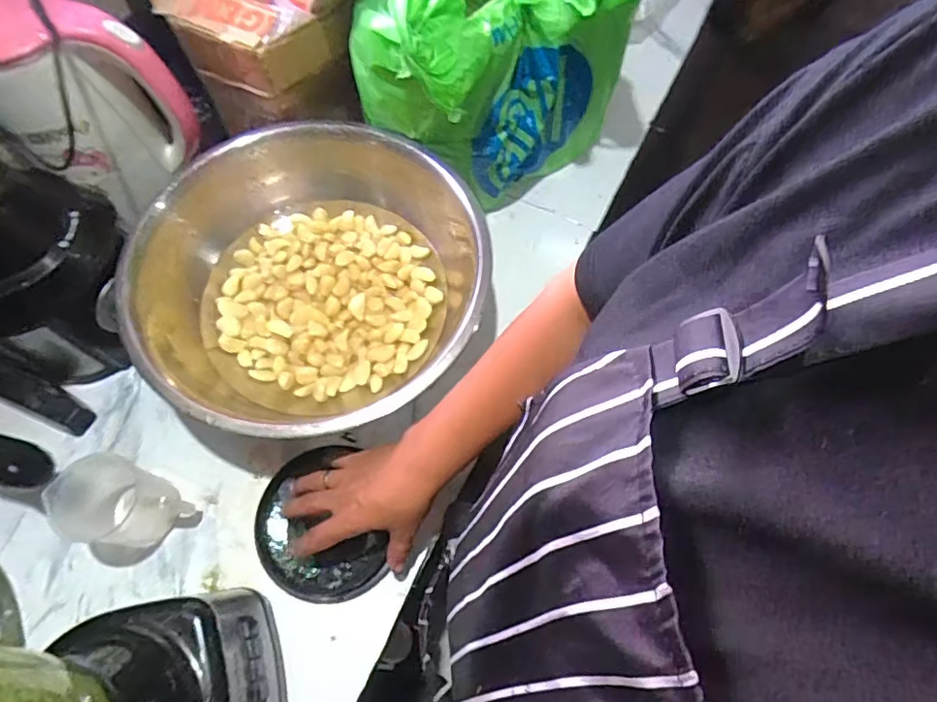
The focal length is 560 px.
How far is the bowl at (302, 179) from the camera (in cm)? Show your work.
Edges: (116, 280), (492, 280)
Physical span: about 40.5 cm
Span in pixels = 492 - 116 = 376 px
Depth = focal length * physical span / span in pixels = 560 * 40.5 / 376 = 60.3 cm
